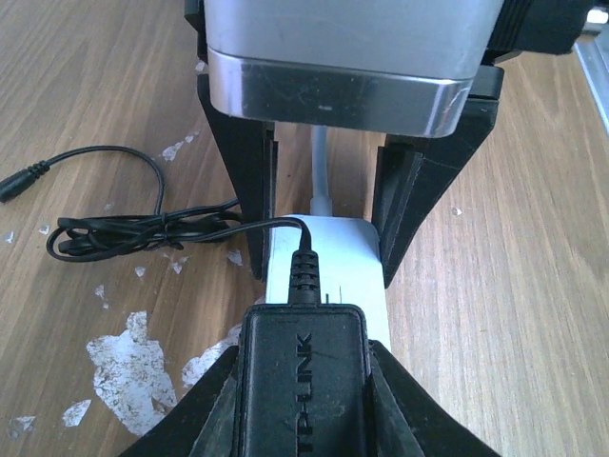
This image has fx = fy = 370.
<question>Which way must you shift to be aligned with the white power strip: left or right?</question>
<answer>right</answer>
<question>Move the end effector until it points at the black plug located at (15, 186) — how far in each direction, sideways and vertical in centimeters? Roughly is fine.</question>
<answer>14 left, 2 up</answer>
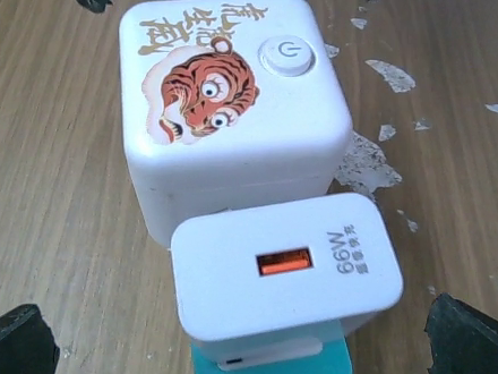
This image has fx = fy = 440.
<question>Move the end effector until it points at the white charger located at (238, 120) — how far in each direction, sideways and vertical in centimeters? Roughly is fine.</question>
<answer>0 left, 4 up</answer>
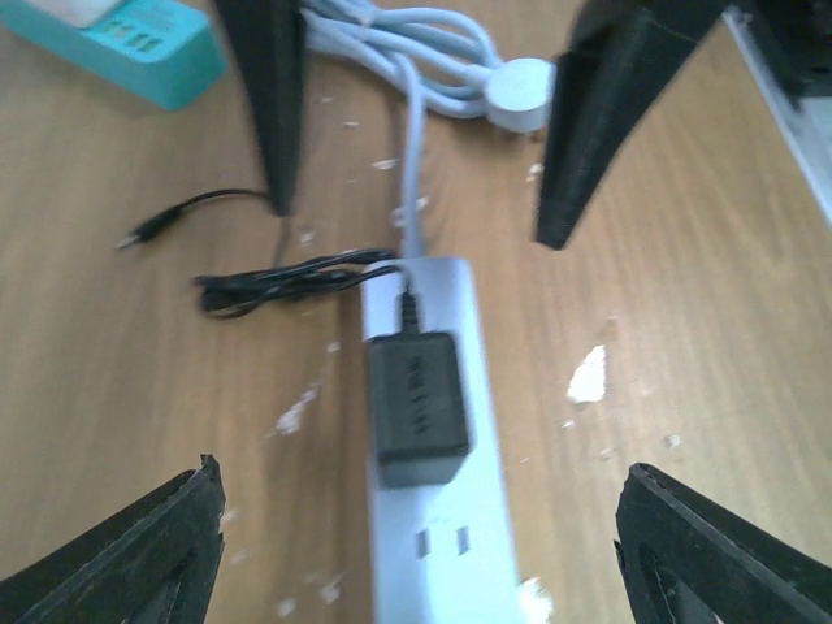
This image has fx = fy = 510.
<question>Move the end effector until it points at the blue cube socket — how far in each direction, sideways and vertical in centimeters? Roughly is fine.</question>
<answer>14 left, 9 up</answer>
